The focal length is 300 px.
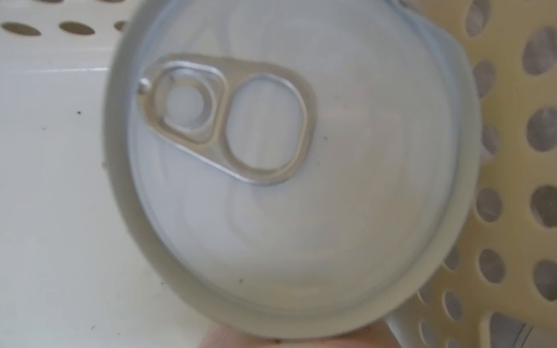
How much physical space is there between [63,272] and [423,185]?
12.5cm

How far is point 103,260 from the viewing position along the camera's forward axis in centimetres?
11.2

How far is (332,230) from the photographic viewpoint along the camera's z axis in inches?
2.46

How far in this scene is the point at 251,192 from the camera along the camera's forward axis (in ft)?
0.198

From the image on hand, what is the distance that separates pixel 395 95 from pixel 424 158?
1.4 centimetres

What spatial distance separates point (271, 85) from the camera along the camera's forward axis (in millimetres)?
60

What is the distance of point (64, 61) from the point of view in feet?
0.369

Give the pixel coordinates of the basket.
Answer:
[513,169]

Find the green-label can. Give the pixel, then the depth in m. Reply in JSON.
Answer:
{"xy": [288, 159], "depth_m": 0.060}

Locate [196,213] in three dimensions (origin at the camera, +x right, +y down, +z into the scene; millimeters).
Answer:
(-16, 8, 60)

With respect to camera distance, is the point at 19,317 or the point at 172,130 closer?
the point at 172,130

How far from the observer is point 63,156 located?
0.372 feet

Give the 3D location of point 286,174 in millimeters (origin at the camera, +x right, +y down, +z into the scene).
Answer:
(2, 0, 60)

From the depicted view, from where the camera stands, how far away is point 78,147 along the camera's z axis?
0.374 ft

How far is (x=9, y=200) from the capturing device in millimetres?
111

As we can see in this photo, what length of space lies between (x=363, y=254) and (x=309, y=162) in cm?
2.2

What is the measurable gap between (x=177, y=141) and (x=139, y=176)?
10 millimetres

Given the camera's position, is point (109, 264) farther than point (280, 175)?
Yes
